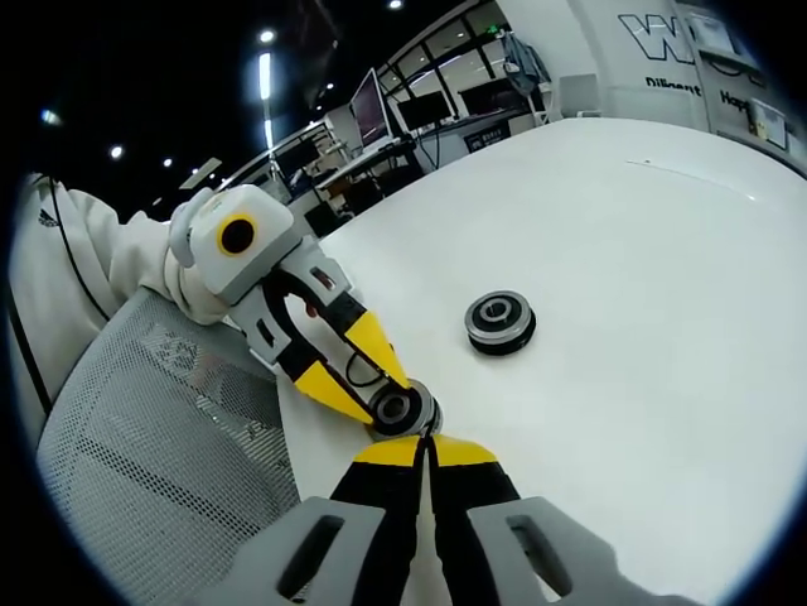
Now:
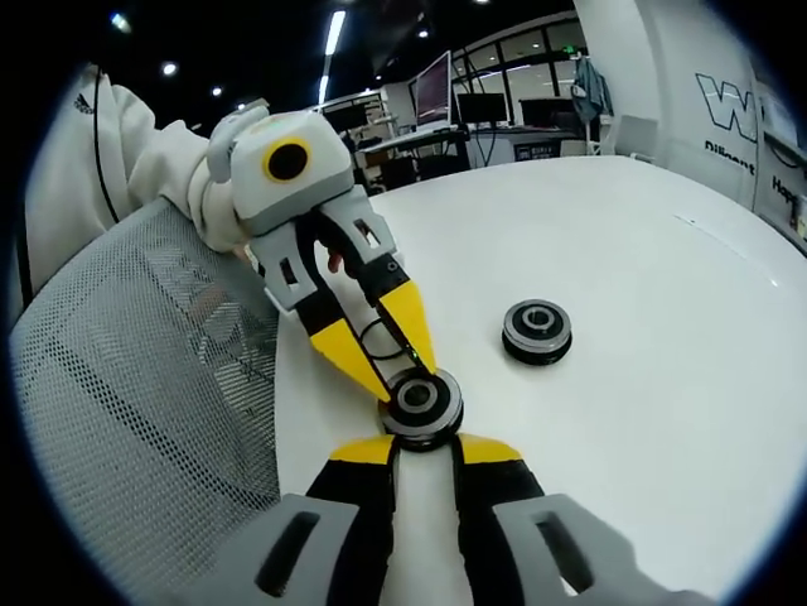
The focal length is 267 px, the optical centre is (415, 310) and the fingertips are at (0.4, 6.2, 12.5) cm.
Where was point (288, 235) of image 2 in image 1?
[257, 298]
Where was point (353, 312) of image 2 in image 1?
[335, 349]
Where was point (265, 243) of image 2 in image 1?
[240, 309]
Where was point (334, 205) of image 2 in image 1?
[290, 259]
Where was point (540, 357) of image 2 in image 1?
[506, 346]
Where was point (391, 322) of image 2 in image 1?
[360, 352]
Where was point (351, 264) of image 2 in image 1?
[318, 308]
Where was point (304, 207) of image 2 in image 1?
[265, 270]
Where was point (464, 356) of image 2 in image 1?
[437, 363]
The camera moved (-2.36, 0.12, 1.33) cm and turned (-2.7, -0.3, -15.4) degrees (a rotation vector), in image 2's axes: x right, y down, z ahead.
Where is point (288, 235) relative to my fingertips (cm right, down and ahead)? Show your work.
In image 1: (257, 298)
Lens distortion: too large to triangulate
Estimated depth ≈ 14.3 cm
Right of the camera ≈ -7.6 cm
Down from the camera ≈ -4.5 cm
From the fingertips = (right, down, depth) - fingertips = (-7.6, -4.5, 14.3) - (0.4, 6.2, 12.5) = (-8.0, -10.7, 1.8) cm
Would the fingertips close on that exact spot? no
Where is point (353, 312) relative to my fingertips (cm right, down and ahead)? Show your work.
In image 1: (335, 349)
Lens distortion: too large to triangulate
Estimated depth ≈ 22.0 cm
Right of the camera = (x - centre x) × depth / focal length = (353 - 415) × 22.0 / 267 = -5.1 cm
Down from the camera = (y - centre y) × depth / focal length = (312 - 310) × 22.0 / 267 = 0.2 cm
From the fingertips = (right, down, depth) - fingertips = (-5.1, 0.2, 22.0) - (0.4, 6.2, 12.5) = (-5.5, -6.0, 9.5) cm
Would the fingertips close on that exact spot? no
